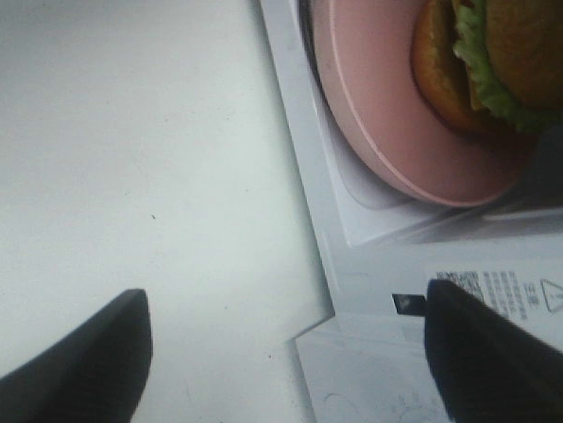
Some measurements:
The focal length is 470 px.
Compute the norm of the vector from the spot at pixel (184, 11) to the spot at pixel (312, 139). Give it in mm.
Answer: Roughly 107 mm.
Compute the norm of the vector from the spot at pixel (183, 349) to the spot at pixel (417, 86). Give it in mm.
Answer: Roughly 217 mm.
Compute the norm of the vector from the spot at pixel (541, 112) to the spot at pixel (124, 188). Give it in mm.
Answer: Roughly 245 mm.
